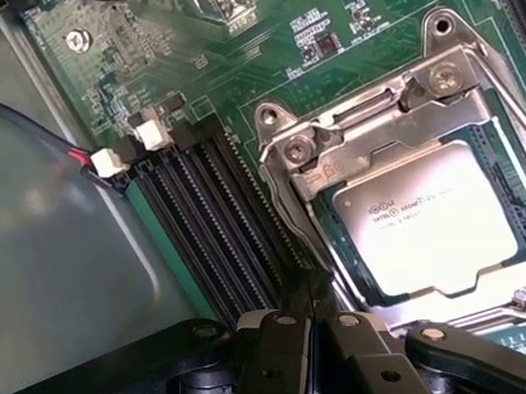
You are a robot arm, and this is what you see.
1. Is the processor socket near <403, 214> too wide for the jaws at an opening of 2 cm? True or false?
true
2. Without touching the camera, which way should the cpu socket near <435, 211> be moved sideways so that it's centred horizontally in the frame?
left
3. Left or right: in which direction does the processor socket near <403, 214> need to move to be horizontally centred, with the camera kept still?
left
